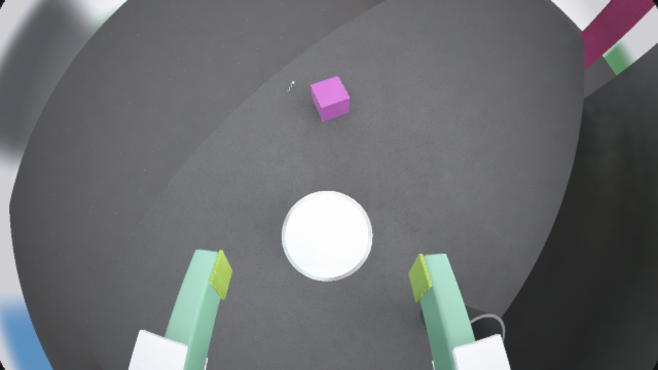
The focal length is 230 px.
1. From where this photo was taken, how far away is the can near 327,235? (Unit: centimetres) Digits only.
17.9
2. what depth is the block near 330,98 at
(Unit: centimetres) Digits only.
28.1
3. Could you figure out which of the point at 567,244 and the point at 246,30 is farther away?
point at 246,30
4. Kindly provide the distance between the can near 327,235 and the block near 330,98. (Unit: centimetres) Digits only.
18.2
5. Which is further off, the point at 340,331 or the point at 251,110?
point at 251,110
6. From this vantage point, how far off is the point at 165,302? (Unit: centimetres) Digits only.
27.2
